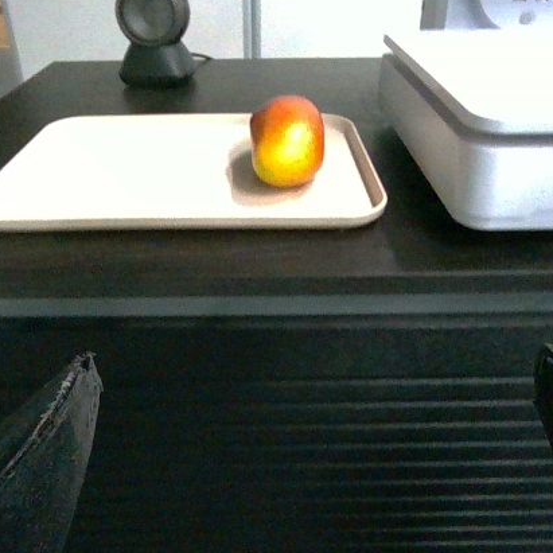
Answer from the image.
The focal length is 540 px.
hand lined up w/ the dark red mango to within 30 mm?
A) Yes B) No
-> B
